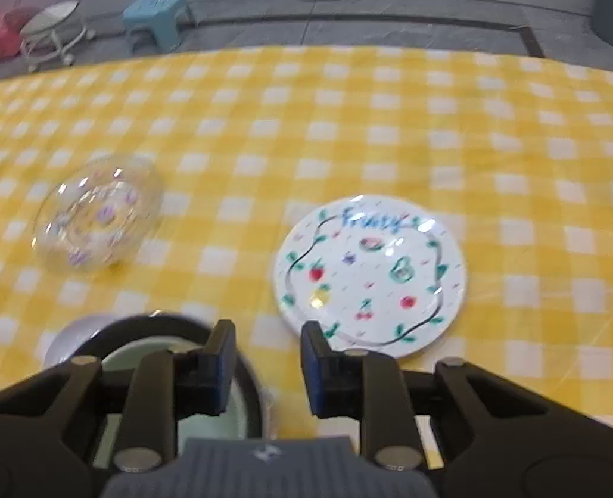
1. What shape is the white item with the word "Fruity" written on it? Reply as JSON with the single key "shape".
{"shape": "round"}
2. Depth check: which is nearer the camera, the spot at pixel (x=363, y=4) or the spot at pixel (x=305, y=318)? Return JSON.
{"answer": "spot at pixel (x=305, y=318)"}
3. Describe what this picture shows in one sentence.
A black two-fingered gripper is held over a table with a yellow and white checked cloth, on which sit a white plate decorated with fruit, a clear dish with purple markings, and some stacked round dishes.
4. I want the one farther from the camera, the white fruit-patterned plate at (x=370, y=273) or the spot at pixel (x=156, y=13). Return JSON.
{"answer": "spot at pixel (x=156, y=13)"}
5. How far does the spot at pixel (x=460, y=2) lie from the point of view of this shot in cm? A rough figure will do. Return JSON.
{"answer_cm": 138}
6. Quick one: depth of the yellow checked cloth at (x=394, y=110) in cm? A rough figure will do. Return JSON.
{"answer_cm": 46}
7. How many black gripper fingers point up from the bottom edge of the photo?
Two
